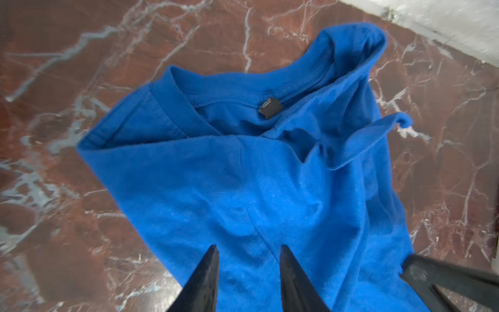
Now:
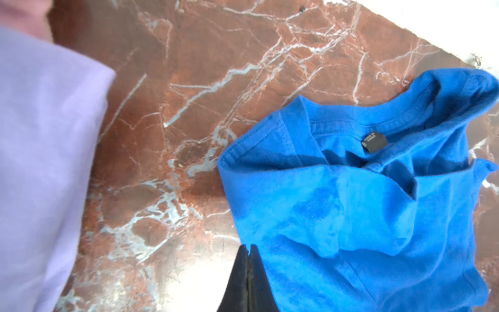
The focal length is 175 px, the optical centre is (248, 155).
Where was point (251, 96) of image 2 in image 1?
[117, 61]
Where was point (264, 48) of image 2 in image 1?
[123, 9]
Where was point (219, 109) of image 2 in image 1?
[78, 78]
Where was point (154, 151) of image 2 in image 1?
[1, 130]
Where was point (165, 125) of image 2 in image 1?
[9, 99]
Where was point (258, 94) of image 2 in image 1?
[125, 58]
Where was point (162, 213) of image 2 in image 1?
[24, 196]
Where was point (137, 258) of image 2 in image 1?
[1, 249]
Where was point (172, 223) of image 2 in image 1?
[40, 207]
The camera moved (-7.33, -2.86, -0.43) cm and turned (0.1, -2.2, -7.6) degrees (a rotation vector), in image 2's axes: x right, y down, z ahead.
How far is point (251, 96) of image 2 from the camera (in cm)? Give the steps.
In image 1: (117, 61)
Lens distortion: small, but non-square pixels can throw off triangulation
Estimated depth ≈ 11.9 cm
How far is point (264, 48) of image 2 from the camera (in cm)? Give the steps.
In image 1: (123, 9)
Lens distortion: small, but non-square pixels can throw off triangulation
Estimated depth ≈ 11.8 cm
